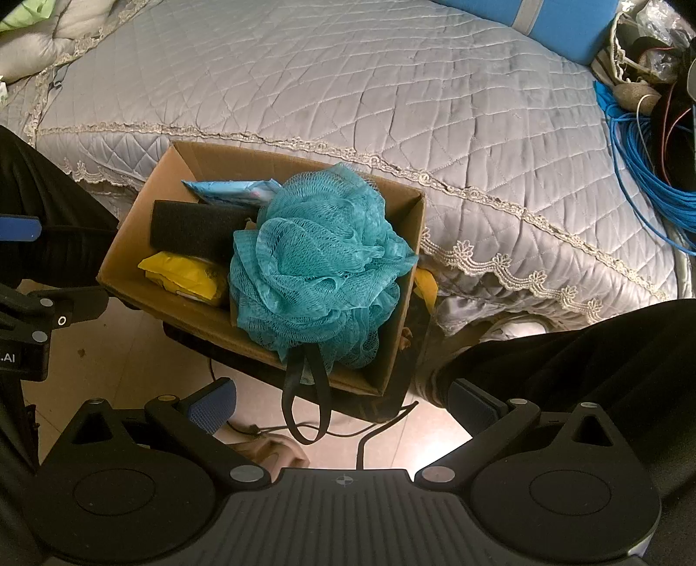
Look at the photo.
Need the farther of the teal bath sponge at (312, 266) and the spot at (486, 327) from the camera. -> Of the teal bath sponge at (312, 266) and the spot at (486, 327), the one with the larger depth is the spot at (486, 327).
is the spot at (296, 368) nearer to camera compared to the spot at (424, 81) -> Yes.
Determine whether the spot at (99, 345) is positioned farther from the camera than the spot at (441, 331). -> Yes.
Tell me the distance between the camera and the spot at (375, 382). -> From the lens, the spot at (375, 382) is about 0.205 meters away.
